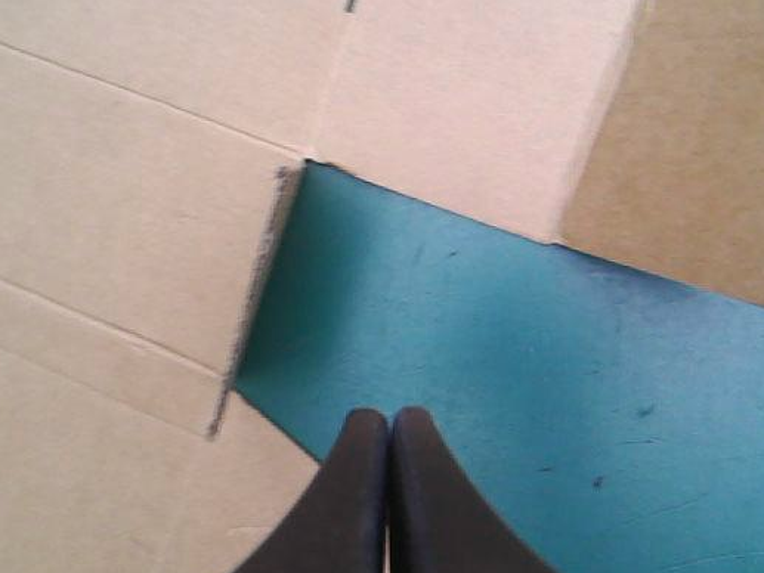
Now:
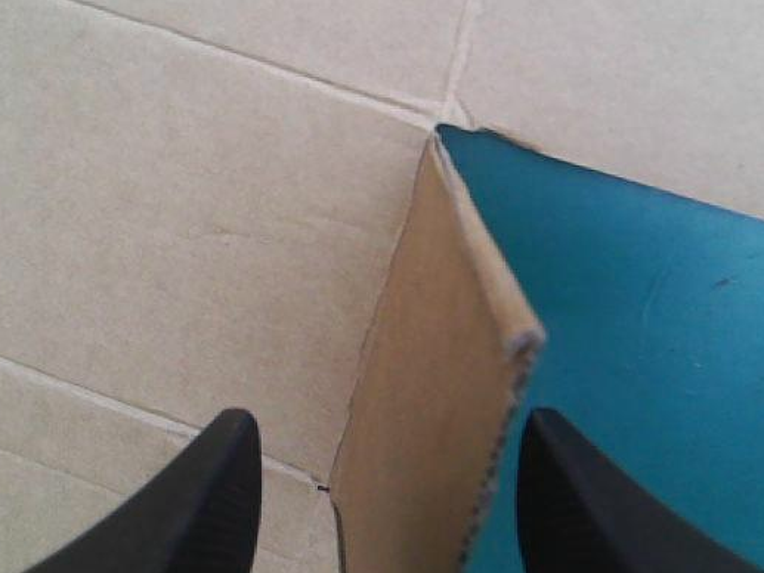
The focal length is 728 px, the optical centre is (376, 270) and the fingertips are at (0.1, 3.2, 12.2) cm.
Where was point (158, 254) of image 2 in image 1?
[141, 228]
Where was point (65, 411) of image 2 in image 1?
[70, 330]
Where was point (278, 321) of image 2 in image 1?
[209, 270]
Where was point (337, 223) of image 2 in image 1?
[247, 212]
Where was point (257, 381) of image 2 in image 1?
[192, 309]
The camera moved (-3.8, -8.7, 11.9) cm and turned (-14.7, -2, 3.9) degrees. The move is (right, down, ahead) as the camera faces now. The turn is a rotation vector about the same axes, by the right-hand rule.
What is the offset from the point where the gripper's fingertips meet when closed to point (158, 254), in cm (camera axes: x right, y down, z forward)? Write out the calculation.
Same point in image 1: (141, 228)
Lens distortion: small
With the camera's turn undone = (141, 228) rotated by (14.7, 2, -3.9) degrees = (150, 51)
Parallax in y = 51 − 254 = -203 px
Pixels from centre = 51 − 270 = -219 px
Depth = (focal length × move down − pixels from centre × move ahead) ÷ parallax = (728 × (-8.7) − (-219) × 11.9) ÷ (-203) = (-6333.6 − (-2606.1)) ÷ (-203) = -3727.5 ÷ (-203) = 18.4 cm
Right of the camera = (x − centre x) × depth ÷ focal length = (158 − 376) × 18.4 ÷ 728 = -5.5 cm
Down from the camera = (y − centre y) × depth ÷ focal length = (254 − 270) × 18.4 ÷ 728 = -0.4 cm
From the fingertips = (right, down, depth) − fingertips = (-5.5, -0.4, 18.4) − (0.1, 3.2, 12.2) = (-5.6, -3.6, 6.2) cm
Is that point where the fingertips would close? no
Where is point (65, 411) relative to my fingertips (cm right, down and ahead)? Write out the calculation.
Same point in image 1: (70, 330)
Lens distortion: small
With the camera's turn undone = (70, 330) rotated by (14.7, 2, -3.9) degrees = (96, 162)
Parallax in y = 162 − 411 = -249 px
Pixels from centre = 162 − 270 = -108 px
Depth = (focal length × move down − pixels from centre × move ahead) ÷ parallax = (728 × (-8.7) − (-108) × 11.9) ÷ (-249) = (-6333.6 − (-1285.2)) ÷ (-249) = -5048.4 ÷ (-249) = 20.3 cm
Right of the camera = (x − centre x) × depth ÷ focal length = (65 − 376) × 20.3 ÷ 728 = -8.7 cm
Down from the camera = (y − centre y) × depth ÷ focal length = (411 − 270) × 20.3 ÷ 728 = 3.9 cm
From the fingertips = (right, down, depth) − fingertips = (-8.7, 3.9, 20.3) − (0.1, 3.2, 12.2) = (-8.8, 0.7, 8.1) cm
Is that point where the fingertips would close? no
